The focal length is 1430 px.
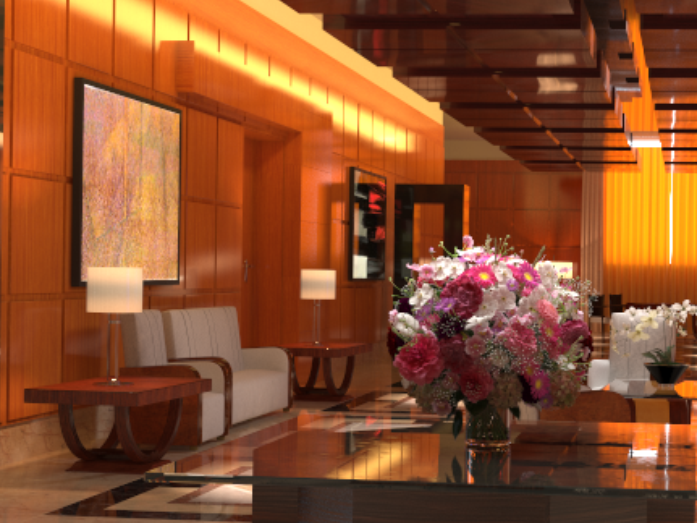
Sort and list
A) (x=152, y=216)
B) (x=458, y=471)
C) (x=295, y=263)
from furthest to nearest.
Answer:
(x=295, y=263), (x=152, y=216), (x=458, y=471)

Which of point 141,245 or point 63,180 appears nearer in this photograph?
point 63,180

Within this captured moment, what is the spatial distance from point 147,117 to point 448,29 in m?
2.58

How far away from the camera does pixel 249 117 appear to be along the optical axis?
14.2 m

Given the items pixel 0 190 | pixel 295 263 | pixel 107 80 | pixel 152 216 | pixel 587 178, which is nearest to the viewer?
pixel 0 190

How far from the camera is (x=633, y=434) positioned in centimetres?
474

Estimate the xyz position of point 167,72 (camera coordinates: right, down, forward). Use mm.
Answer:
(-1462, -1547, 12056)

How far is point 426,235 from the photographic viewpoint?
23.8 m

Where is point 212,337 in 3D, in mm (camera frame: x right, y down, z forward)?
(-1114, 634, 12160)

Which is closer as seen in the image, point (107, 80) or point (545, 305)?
point (545, 305)

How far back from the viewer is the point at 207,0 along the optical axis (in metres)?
13.1

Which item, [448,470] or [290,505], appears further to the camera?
[290,505]

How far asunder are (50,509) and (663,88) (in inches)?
369

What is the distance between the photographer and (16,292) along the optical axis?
31.2ft

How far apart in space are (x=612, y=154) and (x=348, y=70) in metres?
7.03

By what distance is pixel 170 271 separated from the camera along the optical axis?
12.0 m

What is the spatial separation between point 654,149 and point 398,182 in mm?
11107

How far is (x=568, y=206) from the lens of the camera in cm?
3117

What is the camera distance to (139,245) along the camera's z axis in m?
11.4

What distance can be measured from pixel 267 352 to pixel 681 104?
690cm

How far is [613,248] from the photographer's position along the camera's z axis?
30.9m

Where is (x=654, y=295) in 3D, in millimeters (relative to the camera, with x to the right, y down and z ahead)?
(6635, 735, 30673)

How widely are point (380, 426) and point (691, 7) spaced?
6514 millimetres
